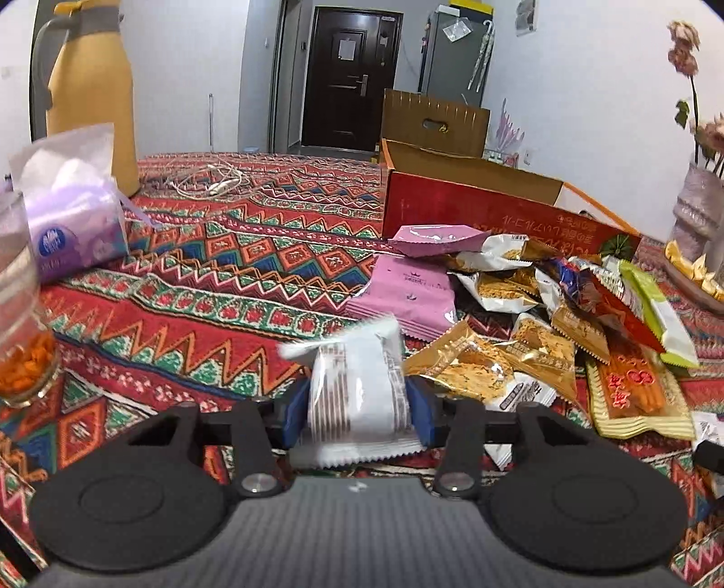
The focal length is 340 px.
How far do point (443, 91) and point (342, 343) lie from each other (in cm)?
306.8

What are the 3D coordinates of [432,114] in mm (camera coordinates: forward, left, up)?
(1067, -264, 672)

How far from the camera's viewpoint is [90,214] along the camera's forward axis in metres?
0.209

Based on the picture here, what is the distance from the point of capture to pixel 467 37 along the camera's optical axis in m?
2.141

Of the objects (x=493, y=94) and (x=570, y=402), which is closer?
(x=570, y=402)

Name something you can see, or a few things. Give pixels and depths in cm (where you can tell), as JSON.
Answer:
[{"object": "yellow thermos", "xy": [91, 91]}, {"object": "open red cardboard box", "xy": [475, 204], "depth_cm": 30.1}, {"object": "purple tissue pack", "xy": [73, 217]}, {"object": "white snack packet", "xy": [358, 376], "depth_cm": 13.4}, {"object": "white cable", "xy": [213, 181]}]

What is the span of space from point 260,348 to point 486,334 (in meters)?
0.152

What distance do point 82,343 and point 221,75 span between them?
276.1 cm

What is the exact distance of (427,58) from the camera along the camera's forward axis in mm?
2322

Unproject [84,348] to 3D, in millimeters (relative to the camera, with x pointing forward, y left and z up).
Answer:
(161, 176, -30)

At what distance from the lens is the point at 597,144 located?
101.3cm

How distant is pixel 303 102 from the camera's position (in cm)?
403.5

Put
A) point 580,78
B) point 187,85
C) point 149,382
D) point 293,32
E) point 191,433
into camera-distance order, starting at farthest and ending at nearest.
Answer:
point 293,32
point 187,85
point 580,78
point 149,382
point 191,433

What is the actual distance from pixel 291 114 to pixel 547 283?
14.129 ft

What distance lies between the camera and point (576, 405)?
17.6cm

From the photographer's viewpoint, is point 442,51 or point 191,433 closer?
point 191,433

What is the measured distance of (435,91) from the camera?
248.6cm

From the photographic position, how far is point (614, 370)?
0.187 m
